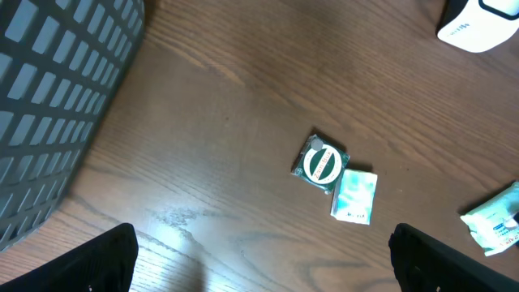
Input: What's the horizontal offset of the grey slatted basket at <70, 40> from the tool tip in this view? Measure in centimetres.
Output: I'd say 15.4cm left.
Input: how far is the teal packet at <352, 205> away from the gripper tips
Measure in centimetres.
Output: It's 31.5cm.
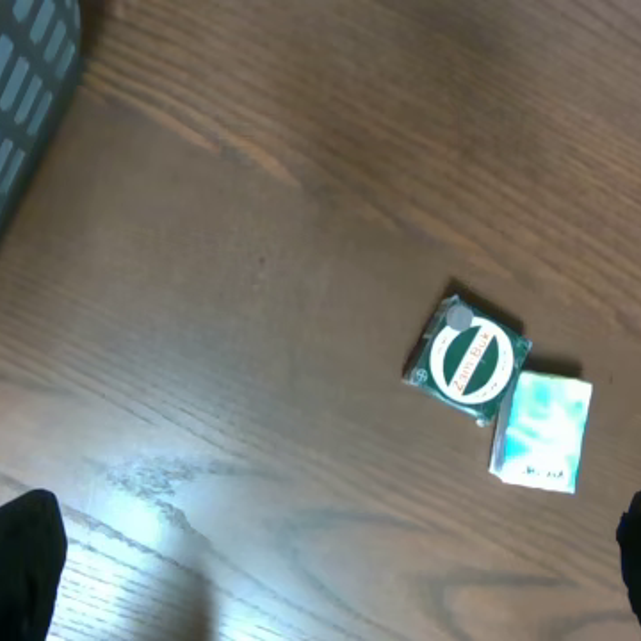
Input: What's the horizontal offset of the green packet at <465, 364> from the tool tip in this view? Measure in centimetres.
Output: I'd say 8.3cm right.
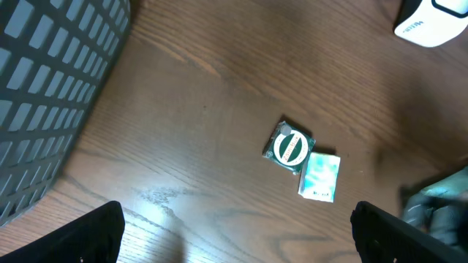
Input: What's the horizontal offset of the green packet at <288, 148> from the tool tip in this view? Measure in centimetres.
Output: I'd say 8.3cm right.
